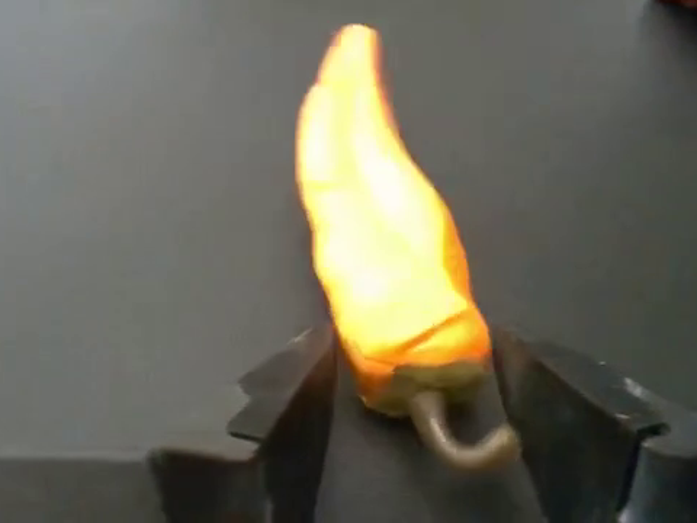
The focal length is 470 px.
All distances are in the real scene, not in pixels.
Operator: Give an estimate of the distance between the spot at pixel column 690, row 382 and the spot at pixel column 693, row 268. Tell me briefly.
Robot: It comes to 4.0 cm.
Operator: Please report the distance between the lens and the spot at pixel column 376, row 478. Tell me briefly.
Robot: I'd say 10.8 cm.
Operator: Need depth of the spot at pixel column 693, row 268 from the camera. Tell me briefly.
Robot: 14.2 cm, roughly.
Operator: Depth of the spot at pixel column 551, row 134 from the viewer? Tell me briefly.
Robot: Its depth is about 17.5 cm.
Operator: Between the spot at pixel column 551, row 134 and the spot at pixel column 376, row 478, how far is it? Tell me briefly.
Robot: About 13.8 cm, straight-line.
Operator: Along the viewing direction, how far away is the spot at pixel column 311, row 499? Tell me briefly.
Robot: Looks like 8.6 cm.
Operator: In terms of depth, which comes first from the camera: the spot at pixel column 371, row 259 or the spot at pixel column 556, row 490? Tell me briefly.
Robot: The spot at pixel column 556, row 490.
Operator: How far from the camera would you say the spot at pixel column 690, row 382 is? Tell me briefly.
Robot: Roughly 12.2 cm.
